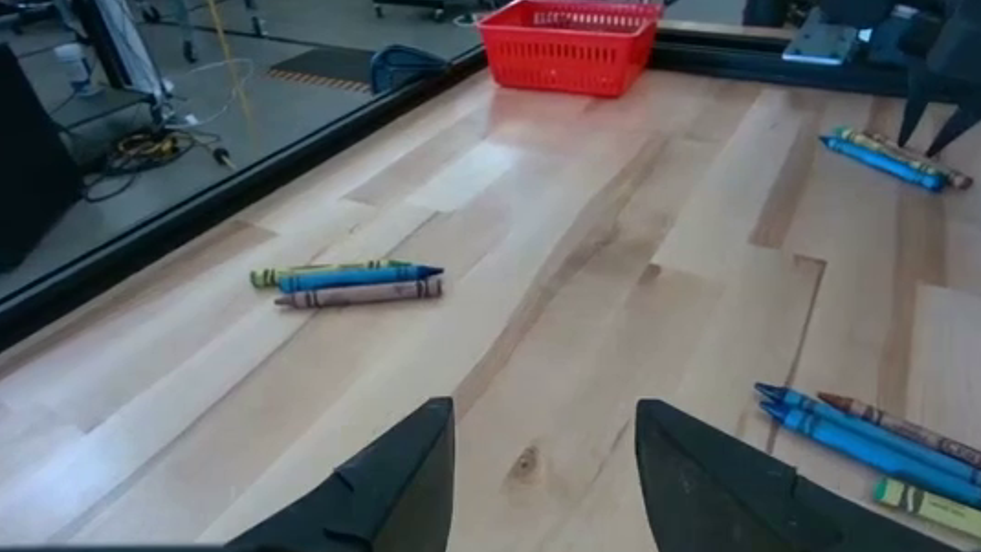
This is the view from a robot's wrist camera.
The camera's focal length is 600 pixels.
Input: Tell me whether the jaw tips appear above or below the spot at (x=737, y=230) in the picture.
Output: Below
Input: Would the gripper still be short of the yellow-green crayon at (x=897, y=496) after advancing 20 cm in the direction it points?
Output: No
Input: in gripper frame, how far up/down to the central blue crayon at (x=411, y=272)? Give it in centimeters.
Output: Down: 3.3 cm
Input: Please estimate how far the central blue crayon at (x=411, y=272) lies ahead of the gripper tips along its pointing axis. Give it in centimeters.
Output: 22.5 cm
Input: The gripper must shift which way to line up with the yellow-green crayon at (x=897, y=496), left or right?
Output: Right
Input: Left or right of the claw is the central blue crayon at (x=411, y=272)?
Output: Left
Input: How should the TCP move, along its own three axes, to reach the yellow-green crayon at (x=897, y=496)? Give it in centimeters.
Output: Right: 13.5 cm, down: 7.6 cm, forward: 8.1 cm
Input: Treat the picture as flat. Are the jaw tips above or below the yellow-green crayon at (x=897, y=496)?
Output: Above
